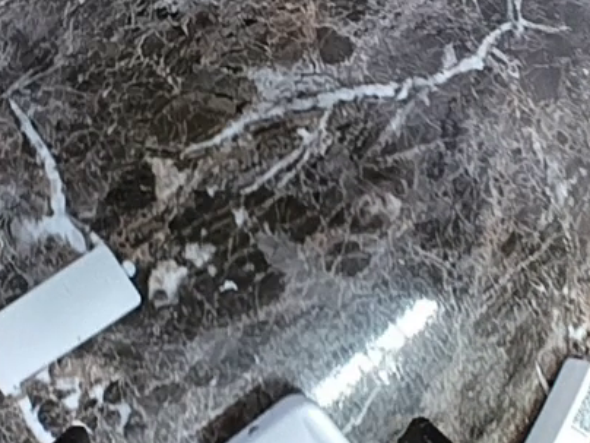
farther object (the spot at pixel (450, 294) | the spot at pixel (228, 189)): spot at pixel (450, 294)
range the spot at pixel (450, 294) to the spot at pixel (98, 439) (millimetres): 155
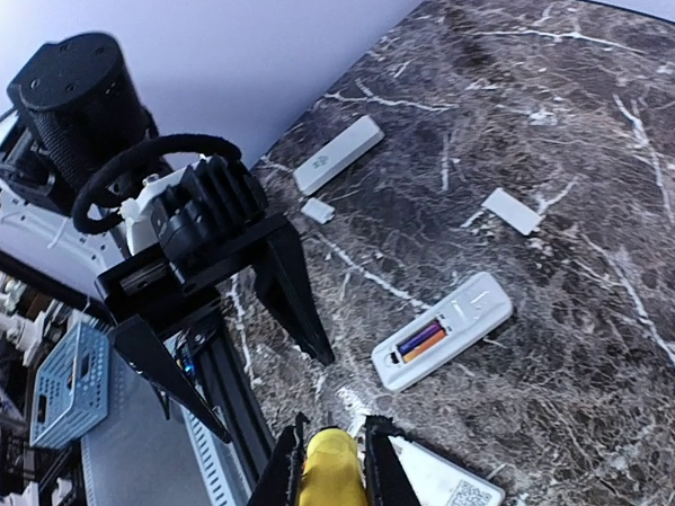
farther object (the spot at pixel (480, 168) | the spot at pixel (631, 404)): spot at pixel (480, 168)
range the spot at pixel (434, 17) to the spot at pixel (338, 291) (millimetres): 516
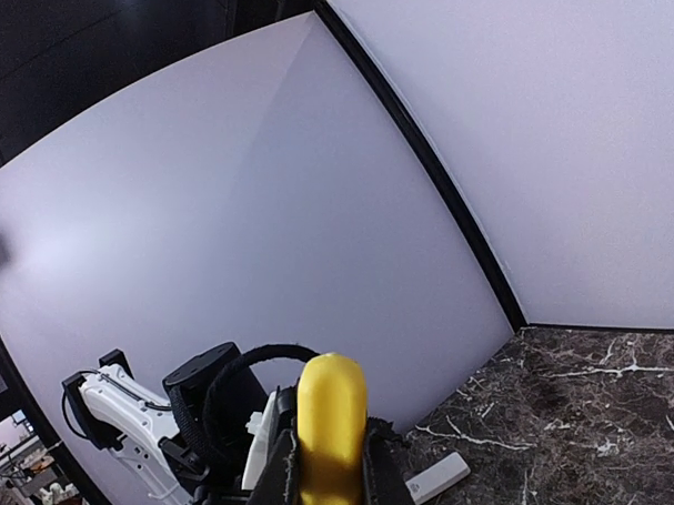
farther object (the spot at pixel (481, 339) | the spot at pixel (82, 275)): spot at pixel (481, 339)
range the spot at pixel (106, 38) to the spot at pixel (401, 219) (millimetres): 2510
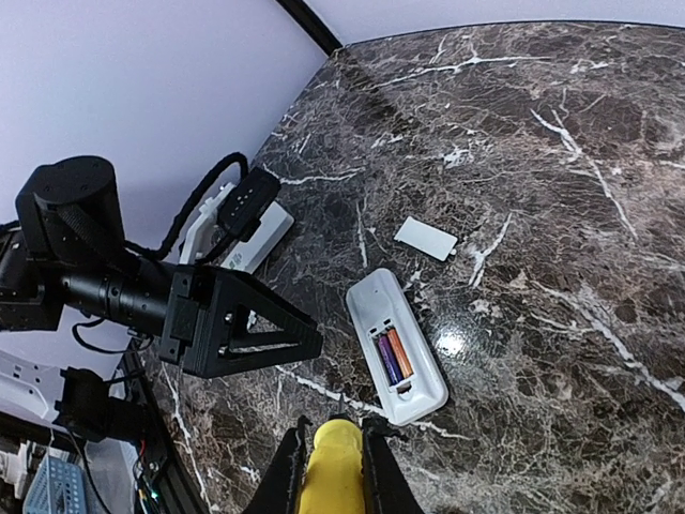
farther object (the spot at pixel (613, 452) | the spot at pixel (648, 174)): spot at pixel (648, 174)
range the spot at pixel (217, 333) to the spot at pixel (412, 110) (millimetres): 349
